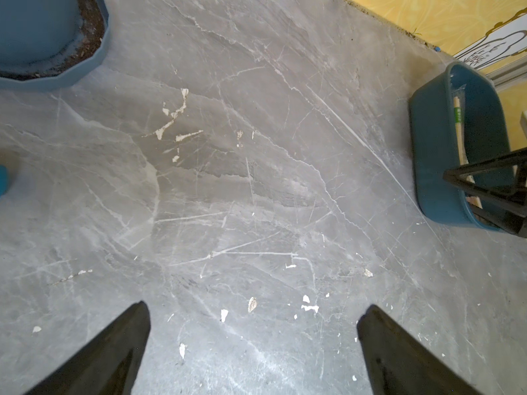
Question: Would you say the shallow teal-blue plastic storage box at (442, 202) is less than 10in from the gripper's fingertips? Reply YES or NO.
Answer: NO

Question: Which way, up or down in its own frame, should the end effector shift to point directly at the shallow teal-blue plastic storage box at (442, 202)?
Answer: down

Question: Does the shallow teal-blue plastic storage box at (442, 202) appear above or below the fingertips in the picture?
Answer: above

